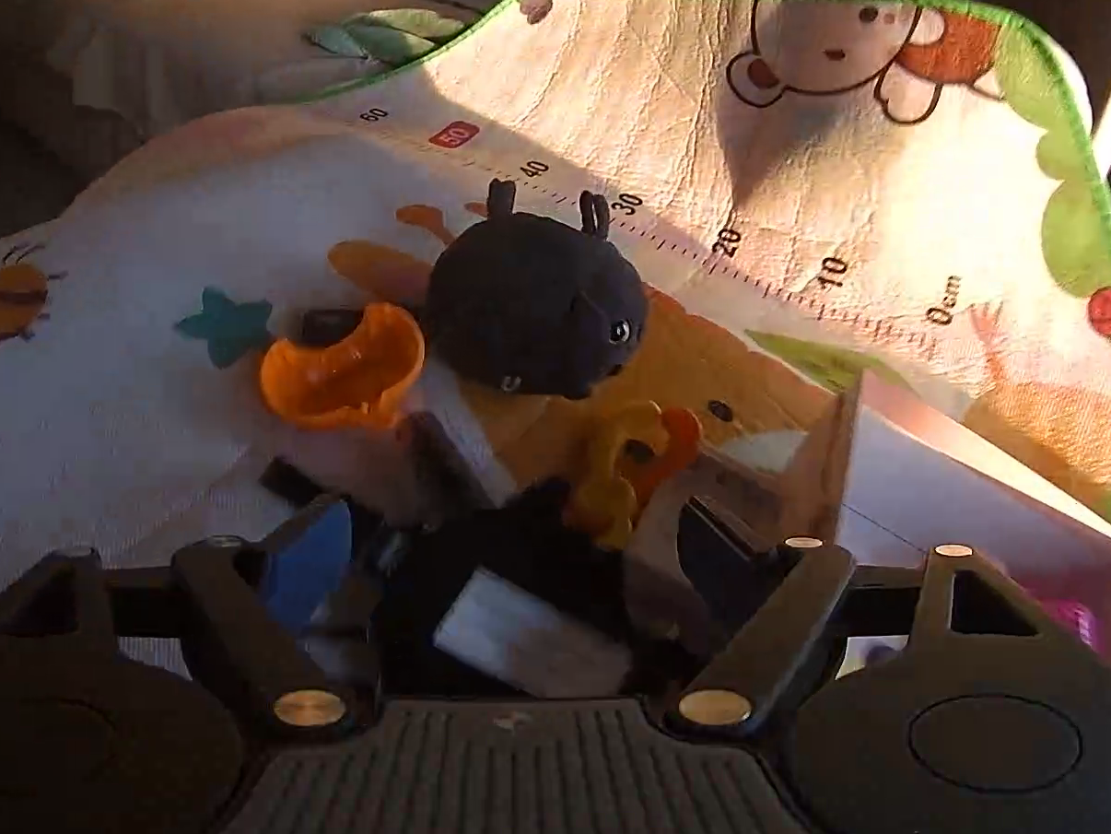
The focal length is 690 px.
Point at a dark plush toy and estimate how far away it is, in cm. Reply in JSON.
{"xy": [535, 306], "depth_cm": 26.0}
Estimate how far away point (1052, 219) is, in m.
0.42
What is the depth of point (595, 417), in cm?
29.7
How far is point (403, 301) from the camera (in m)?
0.32
